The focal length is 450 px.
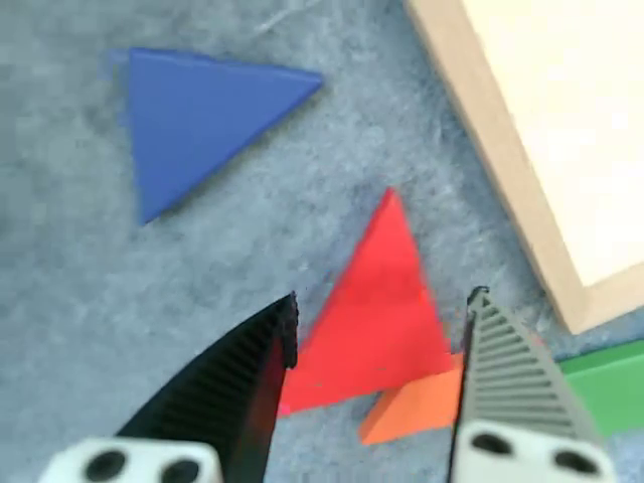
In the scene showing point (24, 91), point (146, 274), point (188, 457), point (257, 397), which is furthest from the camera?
point (146, 274)

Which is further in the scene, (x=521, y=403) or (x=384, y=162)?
(x=384, y=162)

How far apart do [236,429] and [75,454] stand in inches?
1.02

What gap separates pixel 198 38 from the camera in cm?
11.3

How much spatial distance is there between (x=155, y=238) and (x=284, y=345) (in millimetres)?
54

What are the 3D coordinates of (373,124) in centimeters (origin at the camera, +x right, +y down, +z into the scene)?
(1.4, -3.2, 12.4)

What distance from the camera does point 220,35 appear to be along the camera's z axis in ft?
0.369

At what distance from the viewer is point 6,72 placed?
116 millimetres

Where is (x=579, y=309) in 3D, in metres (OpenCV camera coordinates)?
(0.081, 0.021, 0.144)

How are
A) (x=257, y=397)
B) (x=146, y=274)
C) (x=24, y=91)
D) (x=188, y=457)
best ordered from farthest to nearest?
(x=146, y=274), (x=24, y=91), (x=257, y=397), (x=188, y=457)

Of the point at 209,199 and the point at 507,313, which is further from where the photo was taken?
the point at 209,199

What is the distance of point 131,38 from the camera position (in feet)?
0.369

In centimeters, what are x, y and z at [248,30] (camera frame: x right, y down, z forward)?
(-1.8, -5.2, 11.2)

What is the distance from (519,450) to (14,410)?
0.181 metres

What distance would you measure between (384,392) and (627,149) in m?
0.111

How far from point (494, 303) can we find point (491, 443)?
1.77 inches

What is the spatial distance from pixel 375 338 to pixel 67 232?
0.101 m

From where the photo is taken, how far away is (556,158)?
0.421 ft

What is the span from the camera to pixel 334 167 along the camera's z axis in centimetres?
12.9

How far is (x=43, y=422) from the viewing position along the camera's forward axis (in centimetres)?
17.5

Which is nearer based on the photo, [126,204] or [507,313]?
[507,313]

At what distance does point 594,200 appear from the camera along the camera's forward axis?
0.443ft

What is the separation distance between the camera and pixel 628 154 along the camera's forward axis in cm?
12.9
